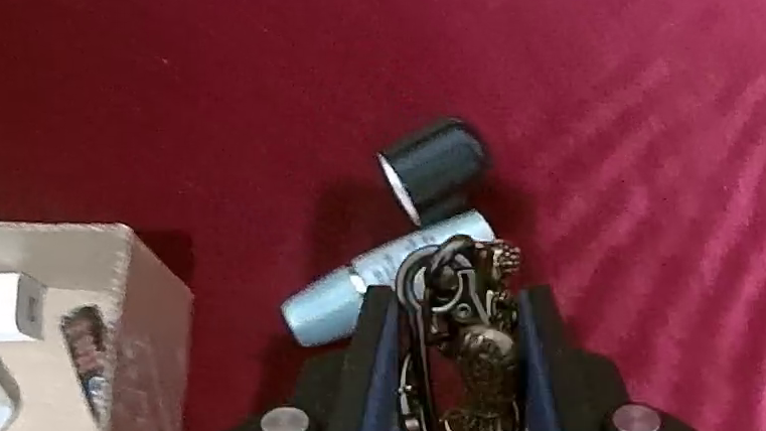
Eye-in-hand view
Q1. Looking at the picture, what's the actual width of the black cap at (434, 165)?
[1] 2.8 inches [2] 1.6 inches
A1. 2

